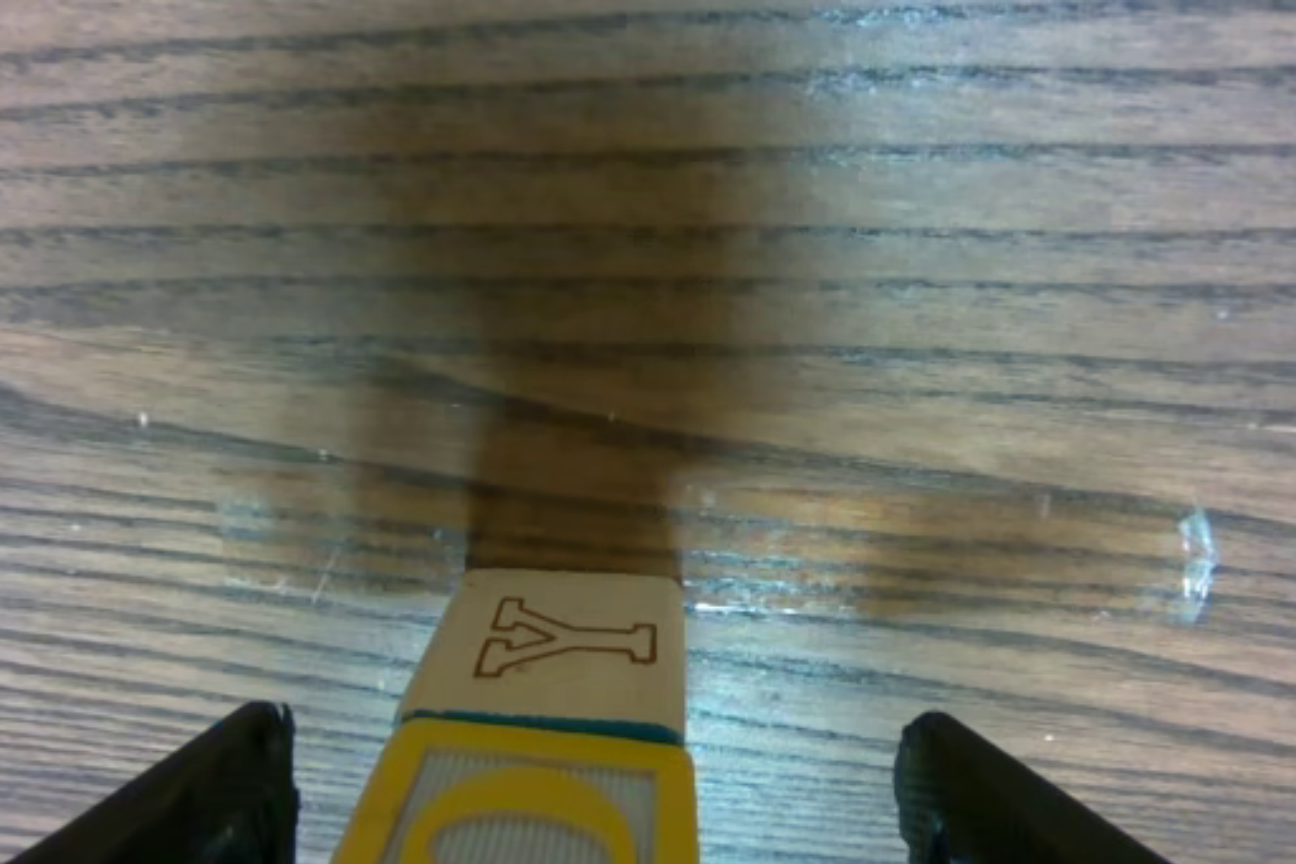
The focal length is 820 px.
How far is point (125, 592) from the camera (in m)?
0.116
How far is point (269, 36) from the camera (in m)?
0.091
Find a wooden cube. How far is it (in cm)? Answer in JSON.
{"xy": [557, 645], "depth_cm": 9.4}
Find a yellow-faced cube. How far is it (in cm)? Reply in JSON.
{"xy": [511, 817], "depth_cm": 7.2}
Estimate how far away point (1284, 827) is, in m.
0.118
